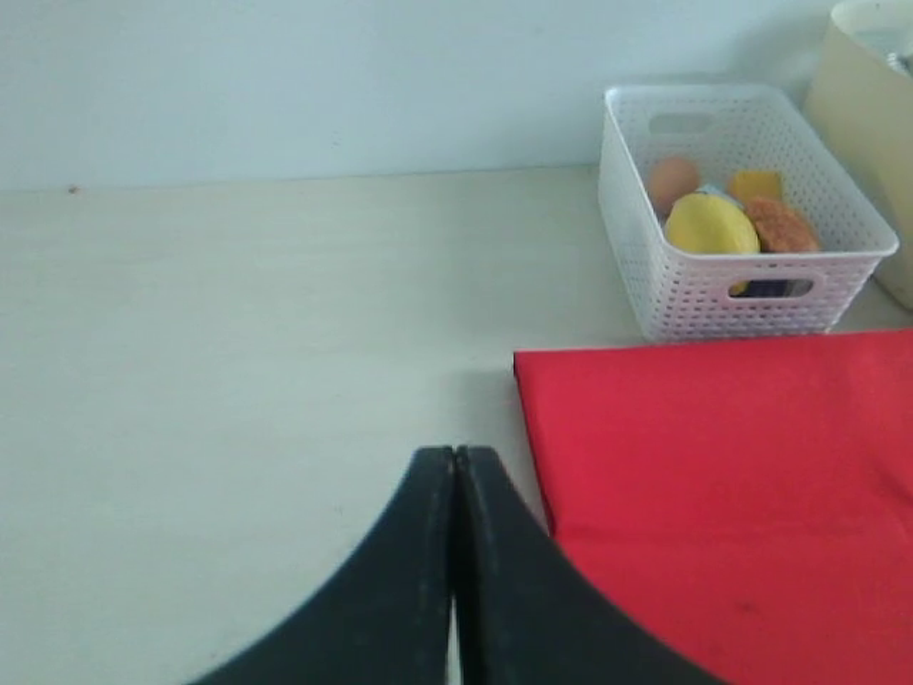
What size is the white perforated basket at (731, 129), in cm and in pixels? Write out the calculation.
Physical span ≈ 18.9 cm
Edge pixels: (602, 214), (873, 209)
Apparent span = √((873 − 602)² + (214 − 209)²) = 271 px
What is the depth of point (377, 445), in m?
0.427
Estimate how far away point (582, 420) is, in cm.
41.6
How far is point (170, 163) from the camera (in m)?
0.608
